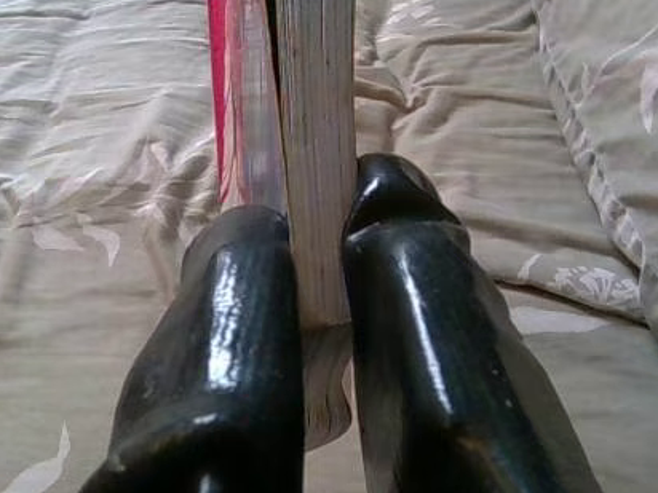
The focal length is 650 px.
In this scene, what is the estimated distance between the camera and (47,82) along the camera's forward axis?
398mm

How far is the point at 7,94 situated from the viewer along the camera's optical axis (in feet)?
1.28

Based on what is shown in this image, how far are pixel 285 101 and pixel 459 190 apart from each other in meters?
0.26

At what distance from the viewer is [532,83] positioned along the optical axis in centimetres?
37.9

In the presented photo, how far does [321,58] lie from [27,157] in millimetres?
326

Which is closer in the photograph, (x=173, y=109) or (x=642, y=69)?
(x=642, y=69)

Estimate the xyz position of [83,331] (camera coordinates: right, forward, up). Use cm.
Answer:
(-10.9, 28.0, -3.8)

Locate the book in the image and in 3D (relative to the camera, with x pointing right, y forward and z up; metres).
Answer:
[301,56], at (-0.003, 0.076, 0.022)

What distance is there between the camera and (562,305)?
10.99 inches

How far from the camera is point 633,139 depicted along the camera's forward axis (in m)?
0.28

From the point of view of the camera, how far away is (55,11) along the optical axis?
449 millimetres

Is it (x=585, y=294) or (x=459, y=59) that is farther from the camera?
(x=459, y=59)

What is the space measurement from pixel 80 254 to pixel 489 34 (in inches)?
11.23

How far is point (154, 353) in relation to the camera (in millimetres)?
70

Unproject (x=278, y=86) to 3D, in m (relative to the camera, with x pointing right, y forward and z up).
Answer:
(-0.006, 0.077, 0.019)

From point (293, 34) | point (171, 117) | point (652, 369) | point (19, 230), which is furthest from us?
point (171, 117)

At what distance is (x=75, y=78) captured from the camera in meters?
0.40

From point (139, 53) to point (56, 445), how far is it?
26.5 cm
